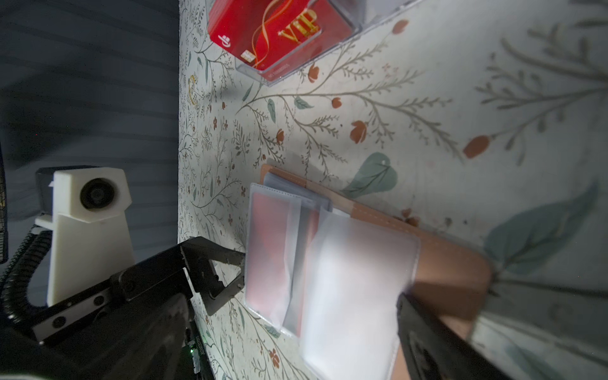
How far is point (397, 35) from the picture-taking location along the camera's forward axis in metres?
0.099

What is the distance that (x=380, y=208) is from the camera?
0.357 ft

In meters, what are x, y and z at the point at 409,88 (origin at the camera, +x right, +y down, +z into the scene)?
(0.053, -0.041, 0.096)

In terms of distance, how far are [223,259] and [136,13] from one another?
0.611 meters

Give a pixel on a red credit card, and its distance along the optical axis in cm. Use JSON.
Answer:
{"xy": [266, 250], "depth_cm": 15.3}

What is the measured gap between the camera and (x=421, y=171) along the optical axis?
0.304ft

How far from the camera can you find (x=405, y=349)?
92mm

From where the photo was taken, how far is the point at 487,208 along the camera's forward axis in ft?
0.249

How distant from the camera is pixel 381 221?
106mm

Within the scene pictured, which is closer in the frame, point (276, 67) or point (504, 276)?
point (504, 276)

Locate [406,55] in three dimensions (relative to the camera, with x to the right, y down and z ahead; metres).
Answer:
(0.052, -0.055, 0.097)

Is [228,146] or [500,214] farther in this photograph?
[228,146]

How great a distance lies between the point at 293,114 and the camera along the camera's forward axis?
6.48 inches

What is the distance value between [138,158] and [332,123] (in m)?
0.586

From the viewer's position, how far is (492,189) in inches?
2.94

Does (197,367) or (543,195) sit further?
(197,367)

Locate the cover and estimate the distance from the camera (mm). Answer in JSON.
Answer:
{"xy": [453, 263], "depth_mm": 83}

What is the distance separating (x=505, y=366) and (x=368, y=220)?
65 millimetres

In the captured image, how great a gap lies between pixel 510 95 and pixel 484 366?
78 millimetres
